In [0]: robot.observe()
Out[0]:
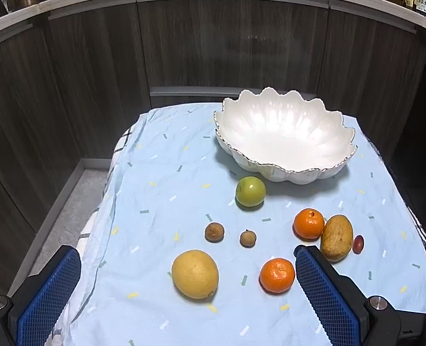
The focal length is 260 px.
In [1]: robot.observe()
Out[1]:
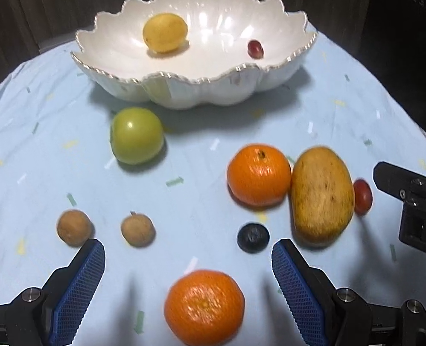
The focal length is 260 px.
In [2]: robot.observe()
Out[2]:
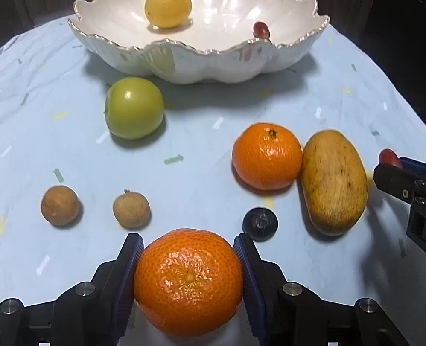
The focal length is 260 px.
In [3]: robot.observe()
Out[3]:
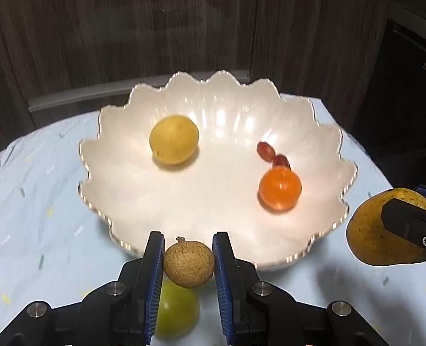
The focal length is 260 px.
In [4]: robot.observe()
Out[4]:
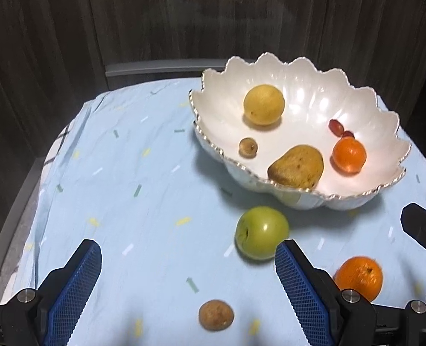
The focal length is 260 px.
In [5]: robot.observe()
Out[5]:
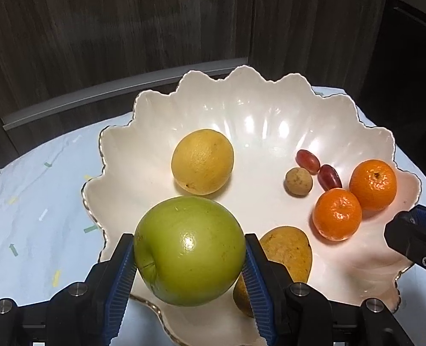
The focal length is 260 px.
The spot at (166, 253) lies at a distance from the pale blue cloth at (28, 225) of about two hundred sixteen millimetres.
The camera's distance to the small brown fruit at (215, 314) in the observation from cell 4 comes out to one hundred seventy-nine millimetres.
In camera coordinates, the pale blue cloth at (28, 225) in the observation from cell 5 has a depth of two hundred seventeen millimetres.
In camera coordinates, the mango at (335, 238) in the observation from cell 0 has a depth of three hundred thirty-six millimetres.
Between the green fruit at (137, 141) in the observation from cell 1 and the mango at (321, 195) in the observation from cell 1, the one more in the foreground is the mango.
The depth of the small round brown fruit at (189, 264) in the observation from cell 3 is one hundred three millimetres.
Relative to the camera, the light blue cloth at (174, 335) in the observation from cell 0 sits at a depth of two hundred sixty-three millimetres.
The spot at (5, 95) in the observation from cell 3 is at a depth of four hundred eighty-seven millimetres.
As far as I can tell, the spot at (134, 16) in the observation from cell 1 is three hundred thirty-one millimetres from the camera.
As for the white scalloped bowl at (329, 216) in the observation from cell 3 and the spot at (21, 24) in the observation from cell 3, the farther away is the spot at (21, 24) in the observation from cell 3.
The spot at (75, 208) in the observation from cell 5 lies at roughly two hundred thirty-six millimetres from the camera.
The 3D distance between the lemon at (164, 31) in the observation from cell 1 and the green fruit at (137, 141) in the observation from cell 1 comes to one hundred eighty-three millimetres.
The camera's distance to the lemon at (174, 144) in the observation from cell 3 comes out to two hundred eighty-one millimetres.
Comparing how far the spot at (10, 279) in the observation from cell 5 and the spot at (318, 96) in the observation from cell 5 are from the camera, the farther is the spot at (318, 96) in the observation from cell 5.
